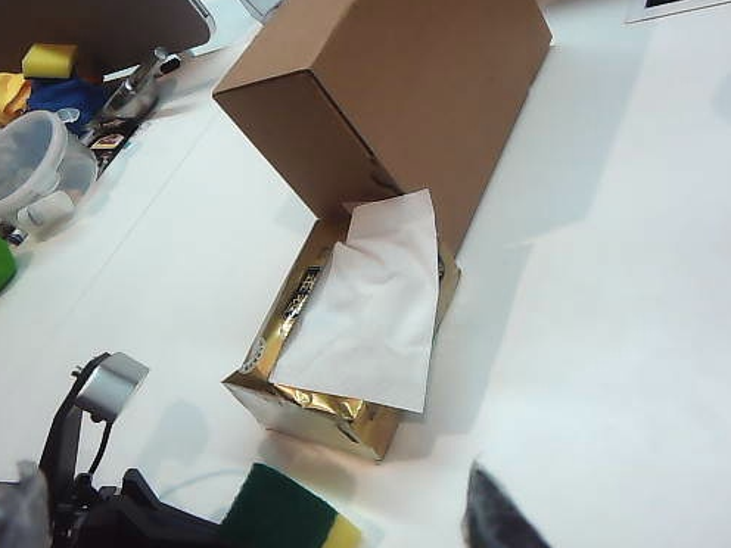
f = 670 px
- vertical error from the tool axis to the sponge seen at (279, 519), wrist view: Down 24 centimeters.
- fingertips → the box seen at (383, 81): 33 centimeters.
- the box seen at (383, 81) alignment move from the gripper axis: Right 4 centimeters, down 6 centimeters.
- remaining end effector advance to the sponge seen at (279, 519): 16 centimeters.
